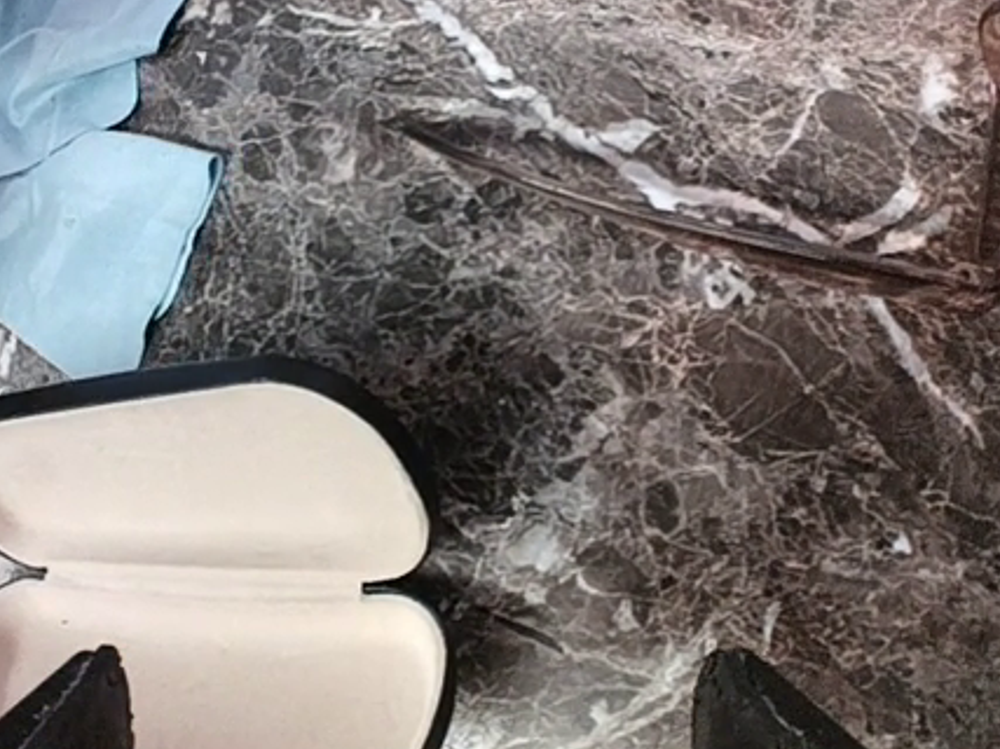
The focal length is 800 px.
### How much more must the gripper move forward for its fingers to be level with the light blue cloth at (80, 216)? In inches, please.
6.9 inches

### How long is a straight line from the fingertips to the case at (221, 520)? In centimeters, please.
10.1 centimeters

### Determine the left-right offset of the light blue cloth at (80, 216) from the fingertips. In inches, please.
4.4 inches left

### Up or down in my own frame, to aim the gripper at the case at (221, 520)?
down

